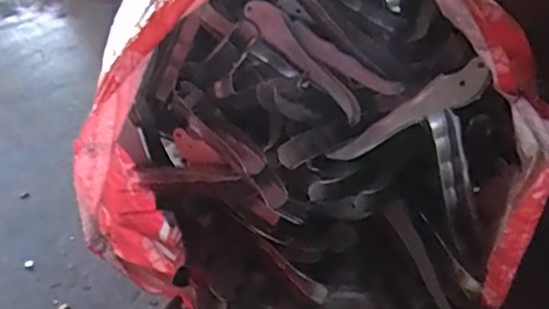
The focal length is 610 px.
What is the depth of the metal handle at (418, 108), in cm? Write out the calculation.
Edges: (325, 155), (488, 73)
True size: about 12.9 cm
Apparent size = sqrt((488 - 325)^2 + (155 - 73)^2) = 182 px
Distance = focal length * true size / apparent size = 610 * 12.9 / 182 = 43.2 cm
